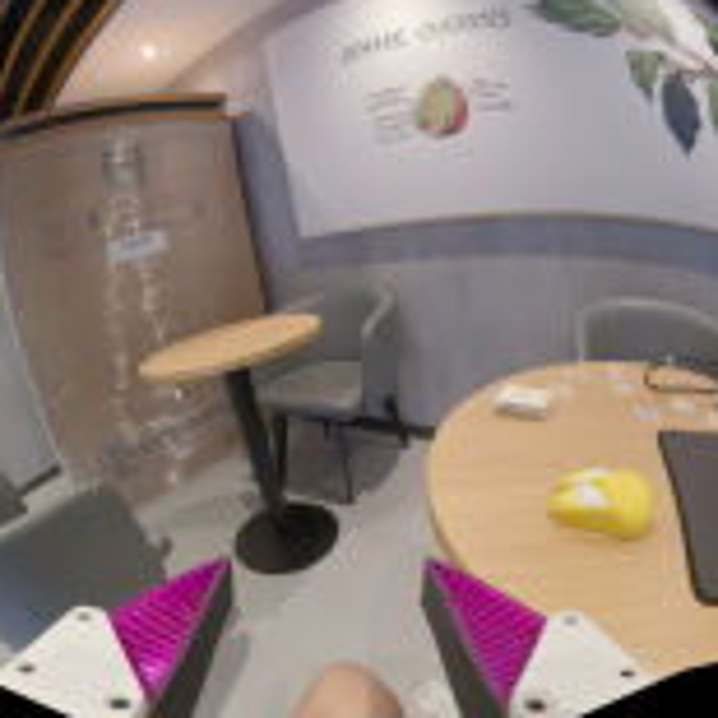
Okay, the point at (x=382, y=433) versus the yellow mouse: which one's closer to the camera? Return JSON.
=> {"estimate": "yellow mouse"}
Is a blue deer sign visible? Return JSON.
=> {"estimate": false}
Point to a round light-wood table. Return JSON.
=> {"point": [548, 553]}
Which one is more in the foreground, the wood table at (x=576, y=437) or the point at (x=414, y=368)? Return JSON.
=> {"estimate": "wood table at (x=576, y=437)"}
